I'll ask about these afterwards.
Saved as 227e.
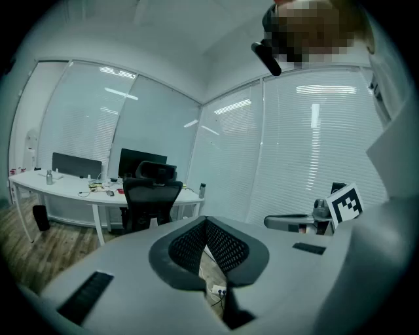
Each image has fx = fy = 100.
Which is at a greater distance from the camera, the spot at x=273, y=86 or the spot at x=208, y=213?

the spot at x=208, y=213

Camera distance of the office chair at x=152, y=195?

2.6 ft

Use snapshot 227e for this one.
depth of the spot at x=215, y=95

4.9 ft

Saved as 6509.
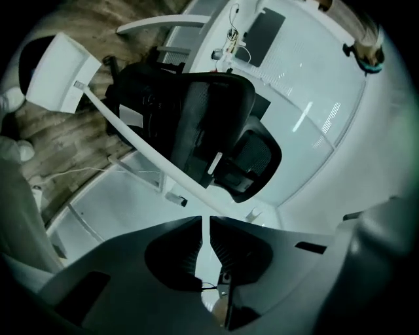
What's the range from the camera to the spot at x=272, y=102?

2.4 ft

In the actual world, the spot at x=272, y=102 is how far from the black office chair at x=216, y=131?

3.0 ft

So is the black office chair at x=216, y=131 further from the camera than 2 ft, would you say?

no

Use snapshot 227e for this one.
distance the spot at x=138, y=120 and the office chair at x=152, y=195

3.7 ft

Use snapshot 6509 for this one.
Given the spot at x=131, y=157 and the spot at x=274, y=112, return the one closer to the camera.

the spot at x=274, y=112

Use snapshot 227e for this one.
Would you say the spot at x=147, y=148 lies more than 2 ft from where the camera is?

yes

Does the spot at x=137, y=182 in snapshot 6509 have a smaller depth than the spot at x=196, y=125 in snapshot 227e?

yes

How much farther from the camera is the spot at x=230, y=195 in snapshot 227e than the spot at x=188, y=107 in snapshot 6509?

2.5 ft

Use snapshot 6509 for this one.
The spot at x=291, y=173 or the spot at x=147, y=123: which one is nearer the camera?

the spot at x=147, y=123

